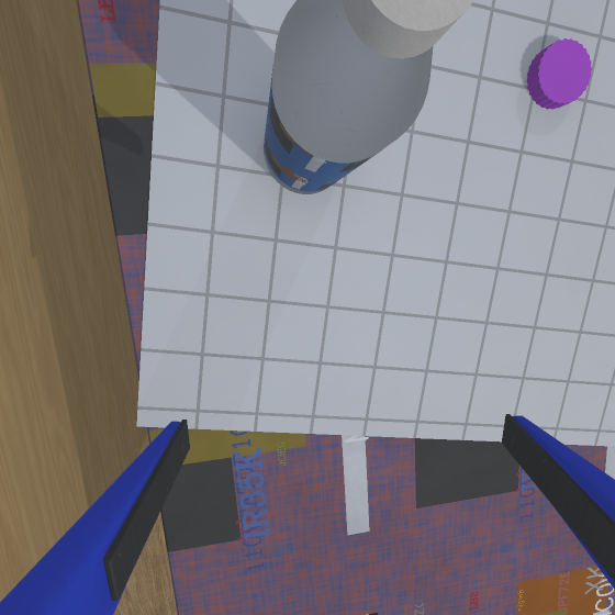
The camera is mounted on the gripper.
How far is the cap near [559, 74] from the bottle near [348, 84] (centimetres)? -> Around 24.4 centimetres.
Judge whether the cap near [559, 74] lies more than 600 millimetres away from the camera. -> No.
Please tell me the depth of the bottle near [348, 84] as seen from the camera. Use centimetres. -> Around 11.1 centimetres.
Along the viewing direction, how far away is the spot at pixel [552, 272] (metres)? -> Around 0.301 metres.
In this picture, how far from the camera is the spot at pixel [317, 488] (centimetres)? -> Around 30.5 centimetres.
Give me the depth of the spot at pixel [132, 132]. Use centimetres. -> Around 24.0 centimetres.
